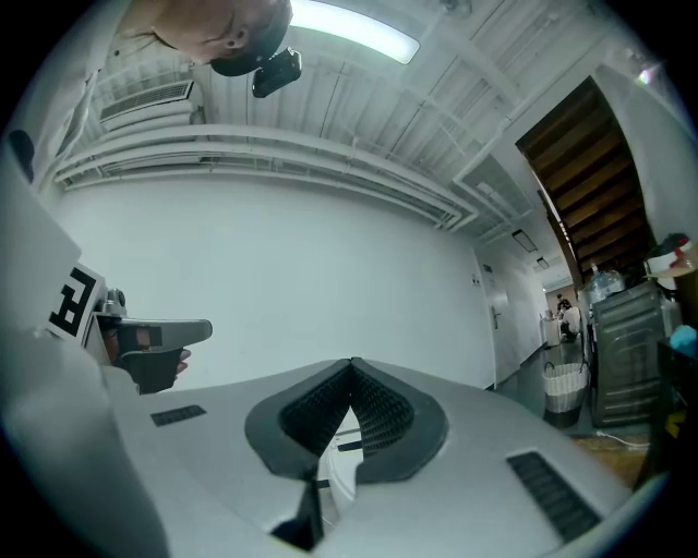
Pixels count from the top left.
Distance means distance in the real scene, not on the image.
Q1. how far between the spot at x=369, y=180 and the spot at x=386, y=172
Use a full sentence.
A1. The actual distance between the spot at x=369, y=180 and the spot at x=386, y=172 is close to 0.7 feet.

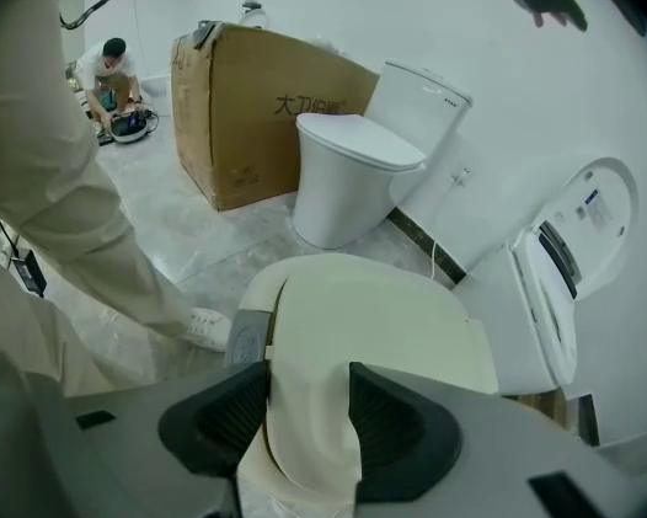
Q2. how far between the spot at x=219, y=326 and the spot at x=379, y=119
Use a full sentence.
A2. The actual distance between the spot at x=219, y=326 and the spot at x=379, y=119 is close to 3.1 feet.

